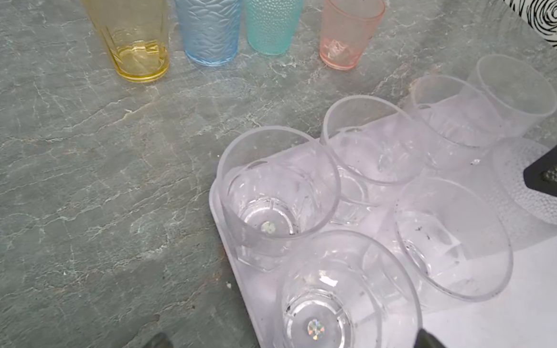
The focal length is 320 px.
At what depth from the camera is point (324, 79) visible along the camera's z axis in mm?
412

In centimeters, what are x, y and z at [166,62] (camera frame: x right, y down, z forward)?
(-12.8, -12.0, 37.4)

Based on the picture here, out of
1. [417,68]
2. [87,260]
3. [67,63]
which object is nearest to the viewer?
[87,260]

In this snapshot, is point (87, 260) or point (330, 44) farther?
point (330, 44)

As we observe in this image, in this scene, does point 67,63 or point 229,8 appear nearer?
point 229,8

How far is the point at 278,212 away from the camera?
29.6cm

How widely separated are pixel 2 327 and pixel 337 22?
1.306ft

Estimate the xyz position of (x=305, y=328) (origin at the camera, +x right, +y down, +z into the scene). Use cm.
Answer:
(2.2, 11.3, 25.6)

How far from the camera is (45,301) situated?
0.248 m

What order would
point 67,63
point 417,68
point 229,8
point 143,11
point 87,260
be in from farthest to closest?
point 417,68 > point 67,63 > point 229,8 > point 143,11 > point 87,260

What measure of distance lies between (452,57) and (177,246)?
1.535 ft

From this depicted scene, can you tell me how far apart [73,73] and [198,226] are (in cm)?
22.5

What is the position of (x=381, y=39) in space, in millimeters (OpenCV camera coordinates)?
(159, -193, 478)

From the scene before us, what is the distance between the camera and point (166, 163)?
319 mm

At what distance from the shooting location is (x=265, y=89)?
390mm

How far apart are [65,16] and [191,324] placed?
38.6cm

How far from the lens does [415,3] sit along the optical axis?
0.551 m

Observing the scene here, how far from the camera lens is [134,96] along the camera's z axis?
0.357 meters

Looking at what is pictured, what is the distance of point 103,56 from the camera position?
383mm

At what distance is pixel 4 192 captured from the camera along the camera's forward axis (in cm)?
28.6

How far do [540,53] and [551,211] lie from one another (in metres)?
0.451

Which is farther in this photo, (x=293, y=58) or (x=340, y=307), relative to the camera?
(x=293, y=58)

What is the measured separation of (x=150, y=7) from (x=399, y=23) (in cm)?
38.7
